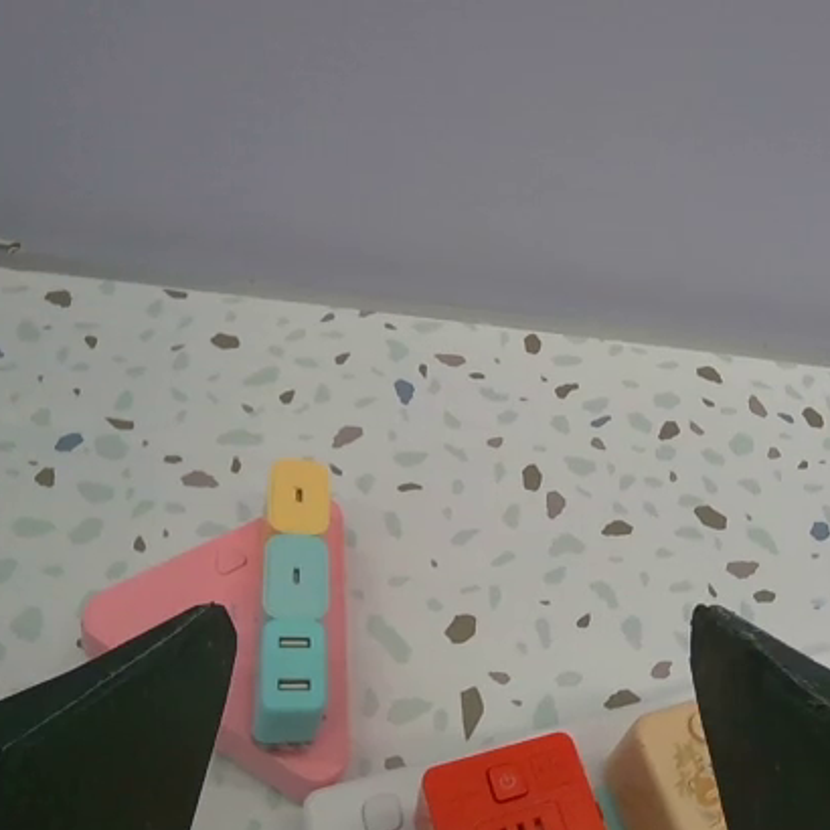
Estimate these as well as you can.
To fix the centring error on the pink block located at (217, 571), should the camera be rotated left or right?

left

If you number the objects in this photo along a horizontal line so that the pink block located at (217, 571) gets a larger number than the beige cube located at (658, 768), do you start counting from the right or left?

right

In a left-to-right scan of the image, is the beige cube located at (658, 768) met before or after the midpoint?

after

